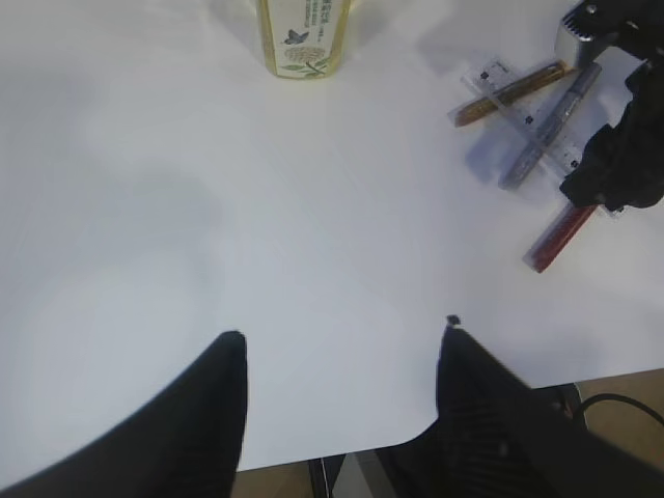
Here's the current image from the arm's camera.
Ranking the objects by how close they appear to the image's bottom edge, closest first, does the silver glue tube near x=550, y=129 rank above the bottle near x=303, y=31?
yes
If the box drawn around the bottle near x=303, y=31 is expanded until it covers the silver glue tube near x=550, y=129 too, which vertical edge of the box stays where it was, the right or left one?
left
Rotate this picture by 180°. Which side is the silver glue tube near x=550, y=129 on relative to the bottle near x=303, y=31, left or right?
left
